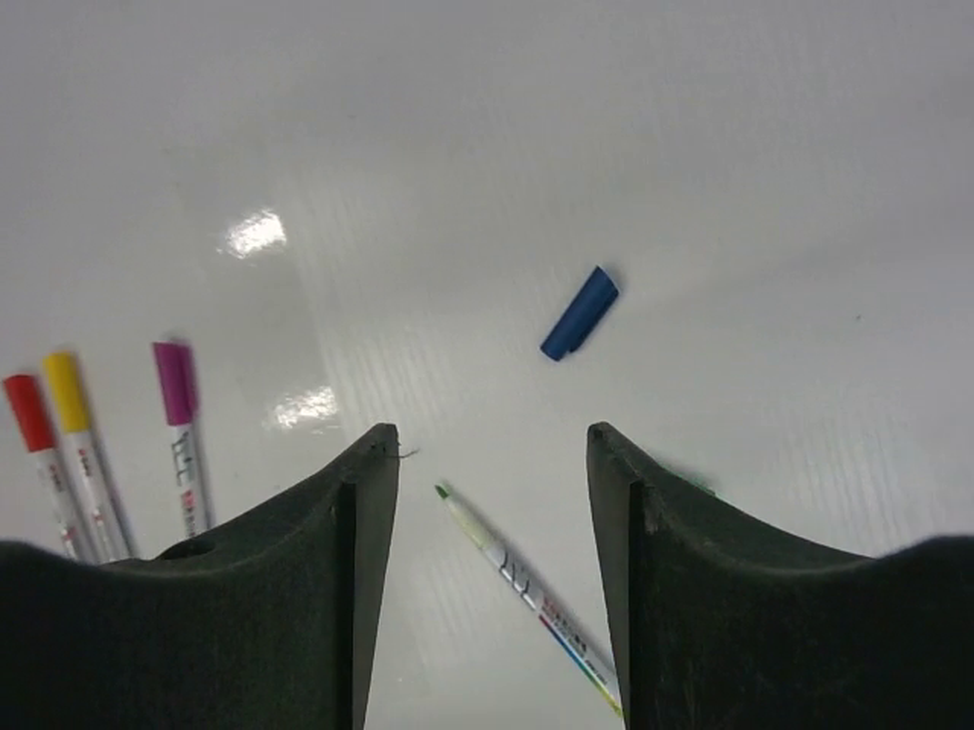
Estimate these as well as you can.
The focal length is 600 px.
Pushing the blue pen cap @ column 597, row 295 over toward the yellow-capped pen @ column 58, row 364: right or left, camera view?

left

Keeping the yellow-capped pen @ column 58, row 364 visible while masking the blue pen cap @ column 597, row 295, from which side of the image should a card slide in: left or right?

right

